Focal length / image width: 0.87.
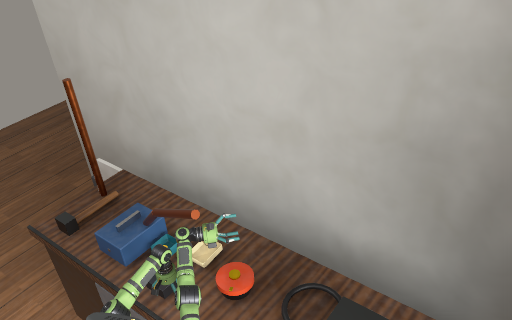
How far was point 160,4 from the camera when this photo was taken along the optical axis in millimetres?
2524

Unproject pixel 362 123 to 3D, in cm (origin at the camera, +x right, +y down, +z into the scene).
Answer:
(49.8, -17.1, 208.1)

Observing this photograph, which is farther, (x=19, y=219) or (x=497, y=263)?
(x=19, y=219)

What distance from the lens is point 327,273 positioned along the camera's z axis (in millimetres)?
2164

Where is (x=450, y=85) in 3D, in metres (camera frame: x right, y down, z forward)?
(0.761, -0.291, 1.742)

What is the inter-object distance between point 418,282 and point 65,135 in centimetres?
434.2

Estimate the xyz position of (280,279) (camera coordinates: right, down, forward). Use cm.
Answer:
(11.8, 57.8, 215.2)

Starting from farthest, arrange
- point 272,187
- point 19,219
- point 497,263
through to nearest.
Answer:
point 19,219
point 272,187
point 497,263

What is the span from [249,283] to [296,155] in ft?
2.50

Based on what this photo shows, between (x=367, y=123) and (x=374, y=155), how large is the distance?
16.9 centimetres

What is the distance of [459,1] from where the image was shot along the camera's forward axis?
1.58m

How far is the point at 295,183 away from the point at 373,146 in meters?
0.60

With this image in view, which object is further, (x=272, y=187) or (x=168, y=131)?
(x=168, y=131)

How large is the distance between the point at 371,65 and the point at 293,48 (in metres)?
0.40

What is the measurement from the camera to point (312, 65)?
2.09 meters

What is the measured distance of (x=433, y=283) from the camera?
90.37 inches

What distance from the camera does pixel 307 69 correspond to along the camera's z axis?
2122 millimetres

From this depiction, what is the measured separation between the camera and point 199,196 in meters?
3.27

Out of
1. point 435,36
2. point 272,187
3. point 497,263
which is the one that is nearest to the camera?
point 435,36

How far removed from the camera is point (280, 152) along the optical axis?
2516 millimetres

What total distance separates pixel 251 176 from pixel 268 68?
773 millimetres

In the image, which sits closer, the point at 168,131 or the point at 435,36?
the point at 435,36

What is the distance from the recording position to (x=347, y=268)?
2.65 m
